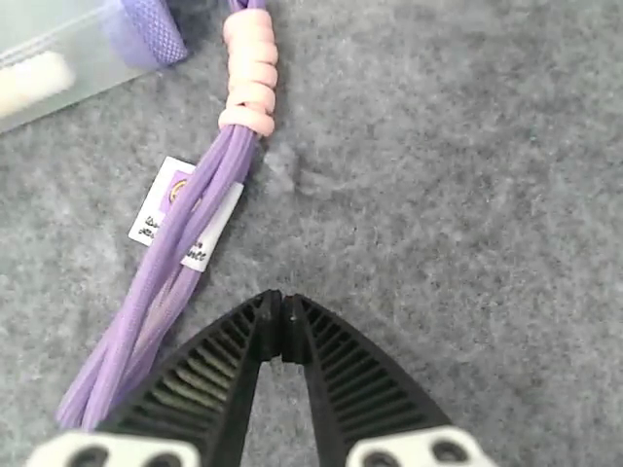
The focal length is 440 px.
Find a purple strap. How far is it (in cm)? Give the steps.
Pixel: (120, 362)
Opposite edges: (138, 268), (189, 297)
Size in the image = √((189 - 138)² + (297 - 268)²) = 59 px
Physical size ≈ 1.7 cm
Depth = focal length · physical size / size in the image = 440 · 1.7 / 59 = 12.7 cm
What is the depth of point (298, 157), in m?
0.140
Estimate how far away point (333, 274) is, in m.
0.136
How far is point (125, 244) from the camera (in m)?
0.137
